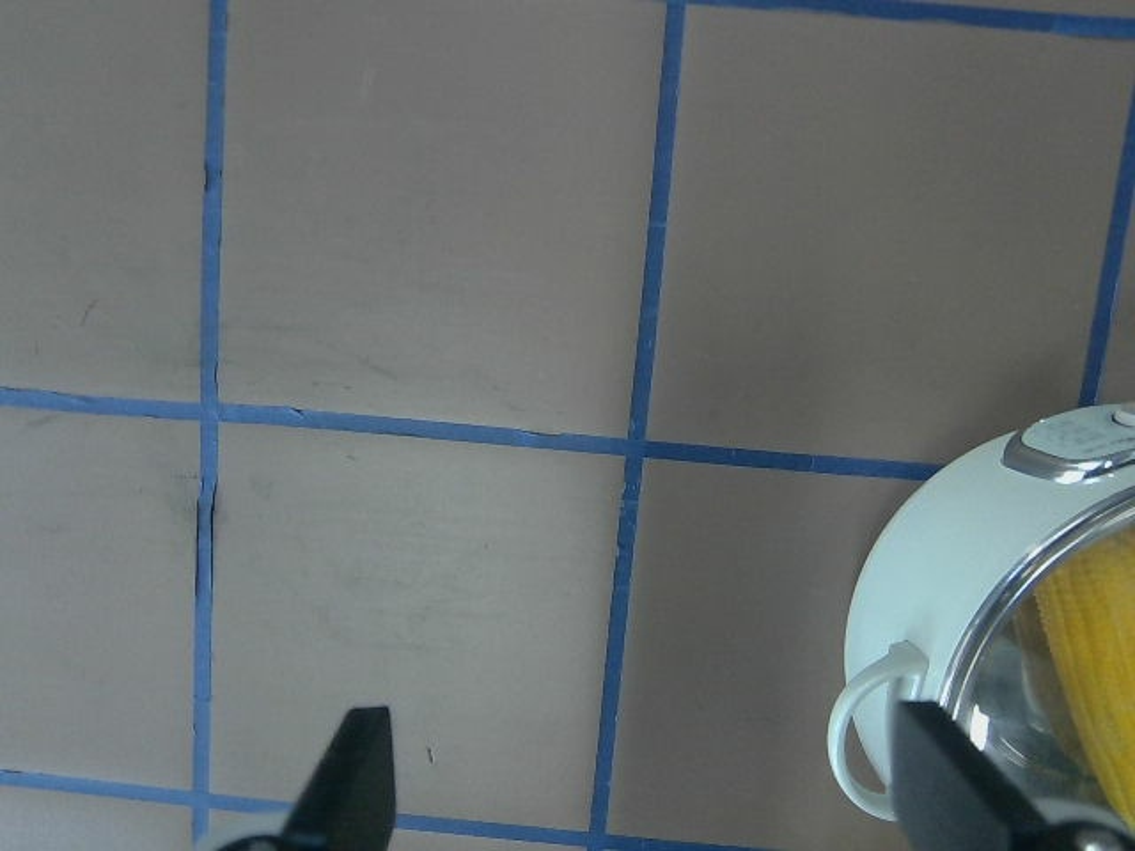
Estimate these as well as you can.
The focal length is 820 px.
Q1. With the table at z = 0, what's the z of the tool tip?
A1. 0.299 m

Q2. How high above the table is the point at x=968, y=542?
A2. 0.092 m

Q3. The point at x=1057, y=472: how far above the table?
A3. 0.099 m

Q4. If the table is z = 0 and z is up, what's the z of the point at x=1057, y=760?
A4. 0.058 m

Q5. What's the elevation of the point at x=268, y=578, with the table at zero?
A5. 0.000 m

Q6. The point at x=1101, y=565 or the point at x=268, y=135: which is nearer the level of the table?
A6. the point at x=268, y=135

